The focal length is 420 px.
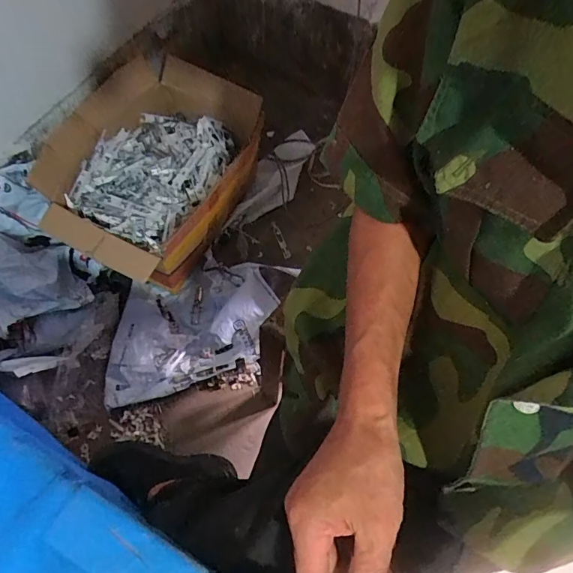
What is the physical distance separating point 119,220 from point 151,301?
21.6 centimetres

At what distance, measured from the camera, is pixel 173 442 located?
3.034 feet

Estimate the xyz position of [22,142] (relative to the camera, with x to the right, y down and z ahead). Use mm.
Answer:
(-574, -314, 922)

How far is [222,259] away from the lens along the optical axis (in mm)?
1094

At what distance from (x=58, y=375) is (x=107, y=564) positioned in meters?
0.712

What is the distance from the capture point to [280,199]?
3.814ft

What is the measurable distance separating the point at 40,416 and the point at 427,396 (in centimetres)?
83.7

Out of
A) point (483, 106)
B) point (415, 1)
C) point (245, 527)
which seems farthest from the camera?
point (245, 527)

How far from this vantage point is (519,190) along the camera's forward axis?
0.216 meters

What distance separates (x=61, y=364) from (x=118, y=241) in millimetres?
294

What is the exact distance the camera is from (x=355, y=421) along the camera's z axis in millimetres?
308

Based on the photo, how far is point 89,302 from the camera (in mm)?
939

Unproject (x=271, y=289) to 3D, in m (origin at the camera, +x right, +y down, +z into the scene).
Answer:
(-0.036, 0.008, 0.984)

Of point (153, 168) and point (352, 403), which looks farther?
point (153, 168)

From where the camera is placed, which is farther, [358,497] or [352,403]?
[352,403]

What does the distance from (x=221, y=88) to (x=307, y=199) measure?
1.180 feet

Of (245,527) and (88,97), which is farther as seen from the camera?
(88,97)

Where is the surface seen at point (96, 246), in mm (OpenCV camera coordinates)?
(-391, -83, 873)

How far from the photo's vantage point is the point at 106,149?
3.156 feet

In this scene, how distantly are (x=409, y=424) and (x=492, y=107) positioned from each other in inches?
10.16

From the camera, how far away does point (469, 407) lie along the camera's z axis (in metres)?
0.343

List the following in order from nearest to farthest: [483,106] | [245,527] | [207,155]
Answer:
[483,106] < [245,527] < [207,155]

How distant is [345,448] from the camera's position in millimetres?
298
